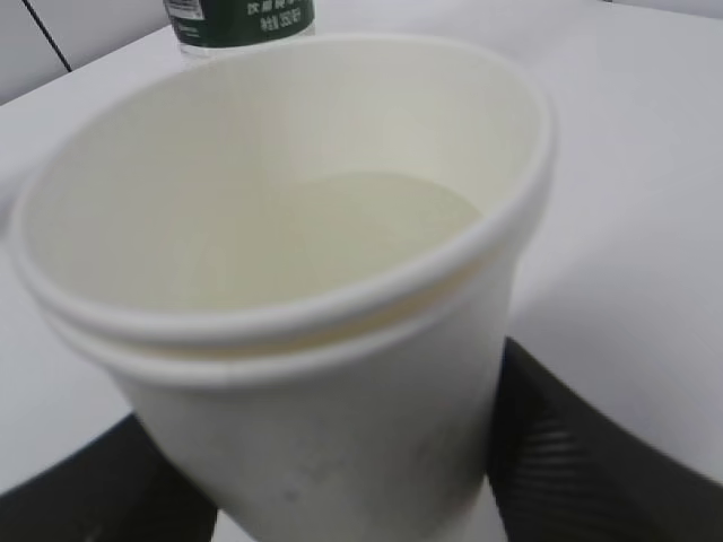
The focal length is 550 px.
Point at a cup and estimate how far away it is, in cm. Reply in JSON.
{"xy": [328, 414], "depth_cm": 6.7}
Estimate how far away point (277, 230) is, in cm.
12.2
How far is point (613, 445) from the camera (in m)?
0.08
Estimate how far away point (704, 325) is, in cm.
18.0
